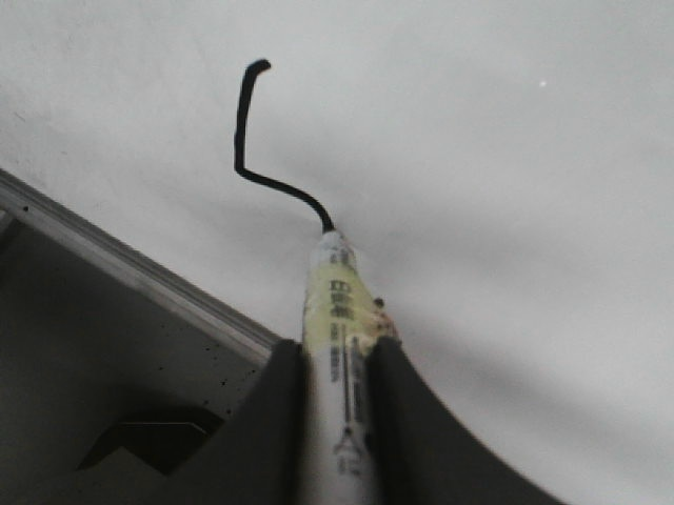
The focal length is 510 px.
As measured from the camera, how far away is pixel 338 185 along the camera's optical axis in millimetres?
183

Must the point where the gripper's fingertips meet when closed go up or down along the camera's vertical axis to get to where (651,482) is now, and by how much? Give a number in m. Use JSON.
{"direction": "down", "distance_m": 0.055}

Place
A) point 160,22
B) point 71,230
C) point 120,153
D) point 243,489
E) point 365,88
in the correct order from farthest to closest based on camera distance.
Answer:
point 71,230, point 120,153, point 160,22, point 365,88, point 243,489

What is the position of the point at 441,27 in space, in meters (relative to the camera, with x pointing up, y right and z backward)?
(0.062, 0.029, -0.150)

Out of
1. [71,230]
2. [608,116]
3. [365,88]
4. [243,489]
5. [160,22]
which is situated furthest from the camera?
[71,230]

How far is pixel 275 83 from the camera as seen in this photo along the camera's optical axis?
17.7 centimetres

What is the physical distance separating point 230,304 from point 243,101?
0.089 metres

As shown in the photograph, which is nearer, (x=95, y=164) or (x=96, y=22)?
(x=96, y=22)

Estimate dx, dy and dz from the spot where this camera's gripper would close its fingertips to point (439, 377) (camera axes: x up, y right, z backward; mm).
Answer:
(-22, 38, -86)

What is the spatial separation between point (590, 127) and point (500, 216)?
0.036 meters

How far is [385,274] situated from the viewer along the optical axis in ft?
0.624

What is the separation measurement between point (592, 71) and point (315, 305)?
97 millimetres

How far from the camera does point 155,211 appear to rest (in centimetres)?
22.3

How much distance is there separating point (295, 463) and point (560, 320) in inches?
4.54

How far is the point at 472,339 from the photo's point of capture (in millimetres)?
188

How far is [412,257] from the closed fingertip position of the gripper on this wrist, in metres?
0.075

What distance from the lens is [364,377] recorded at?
0.341 feet

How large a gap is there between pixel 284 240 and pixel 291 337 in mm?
45

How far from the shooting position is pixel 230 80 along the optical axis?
0.601ft

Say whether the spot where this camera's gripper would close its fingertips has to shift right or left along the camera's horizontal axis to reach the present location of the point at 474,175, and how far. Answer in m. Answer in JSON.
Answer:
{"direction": "right", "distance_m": 0.041}

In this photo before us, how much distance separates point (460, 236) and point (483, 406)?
7.4 centimetres

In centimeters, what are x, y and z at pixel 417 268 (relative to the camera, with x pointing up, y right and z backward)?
(-1.0, 2.7, -18.4)

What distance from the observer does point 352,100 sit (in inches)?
6.62

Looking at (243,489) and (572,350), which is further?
(572,350)

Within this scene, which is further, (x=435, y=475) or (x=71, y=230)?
(x=71, y=230)

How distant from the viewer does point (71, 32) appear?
20.3cm

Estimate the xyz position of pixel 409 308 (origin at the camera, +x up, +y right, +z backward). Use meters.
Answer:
(-0.025, 0.025, -0.193)
